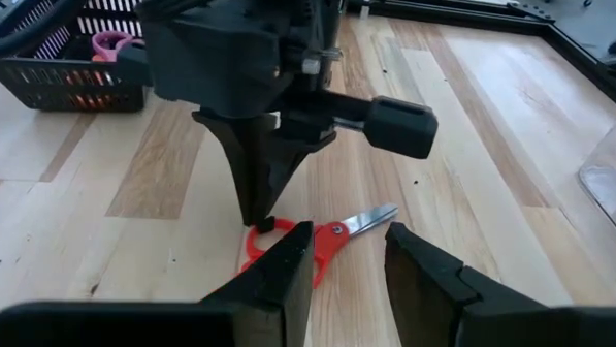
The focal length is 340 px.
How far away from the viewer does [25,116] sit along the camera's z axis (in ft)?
0.904

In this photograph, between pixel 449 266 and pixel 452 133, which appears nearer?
pixel 449 266

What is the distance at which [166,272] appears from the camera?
0.198 m

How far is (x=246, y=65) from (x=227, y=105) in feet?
0.058

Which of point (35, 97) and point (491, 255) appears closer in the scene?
point (491, 255)

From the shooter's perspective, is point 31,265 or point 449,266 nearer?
point 449,266

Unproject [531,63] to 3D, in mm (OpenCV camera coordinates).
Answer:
(322, -158, 474)

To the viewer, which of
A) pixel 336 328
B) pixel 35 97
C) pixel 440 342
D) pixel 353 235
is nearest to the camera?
pixel 440 342

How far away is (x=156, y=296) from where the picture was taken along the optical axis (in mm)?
187

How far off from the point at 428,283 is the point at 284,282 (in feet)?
0.099

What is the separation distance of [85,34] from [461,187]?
41.1 centimetres

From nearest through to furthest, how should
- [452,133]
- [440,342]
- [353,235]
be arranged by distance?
[440,342]
[353,235]
[452,133]

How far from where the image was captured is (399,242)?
0.283 ft

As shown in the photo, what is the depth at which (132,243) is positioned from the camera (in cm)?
20.8

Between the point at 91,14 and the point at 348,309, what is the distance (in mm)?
390

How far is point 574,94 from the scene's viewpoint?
1.388 feet

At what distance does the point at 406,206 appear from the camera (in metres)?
0.256

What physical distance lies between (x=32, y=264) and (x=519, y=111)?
45.6 cm

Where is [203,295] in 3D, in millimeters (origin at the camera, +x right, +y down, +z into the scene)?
(-59, 69, 190)

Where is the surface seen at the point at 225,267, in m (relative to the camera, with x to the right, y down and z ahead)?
(-0.050, 0.057, 0.204)

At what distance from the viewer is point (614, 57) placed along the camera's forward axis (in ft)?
1.468

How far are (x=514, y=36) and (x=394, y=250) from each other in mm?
602

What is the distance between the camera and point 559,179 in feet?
0.987
